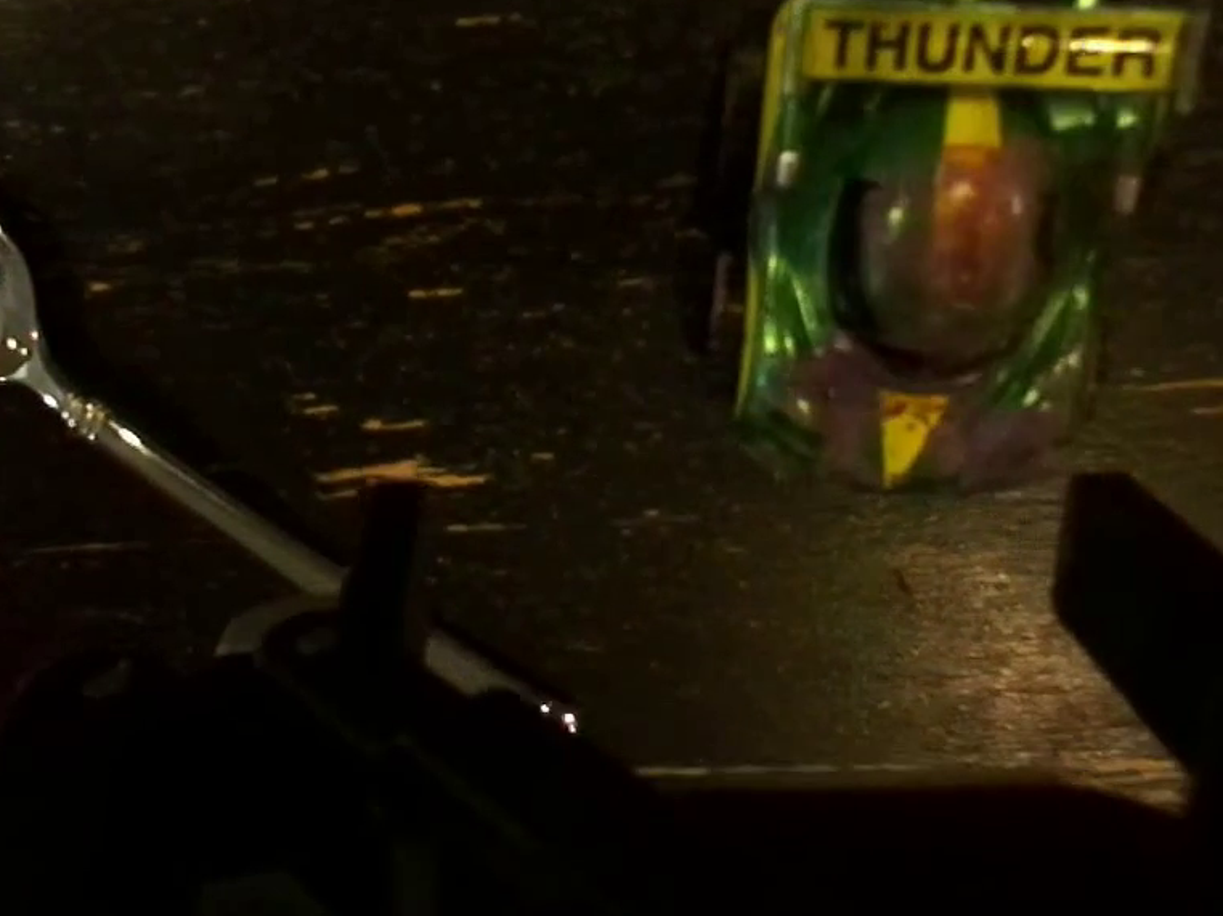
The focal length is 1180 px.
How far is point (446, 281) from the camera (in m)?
0.216
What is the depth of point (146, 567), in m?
0.239
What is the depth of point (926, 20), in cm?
15.2
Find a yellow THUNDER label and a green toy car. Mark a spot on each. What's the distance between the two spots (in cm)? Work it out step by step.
Yellow THUNDER label: at (1101, 50), depth: about 15.1 cm
Green toy car: at (965, 111), depth: about 15.7 cm
Offset in the image plane: about 1.6 cm
Depth offset = 15.7 - 15.1 = 0.6 cm
Straight-line distance = sqrt(offset in the image plane^2 + depth offset^2) = sqrt(1.6^2 + 0.6^2) = 1.7 cm
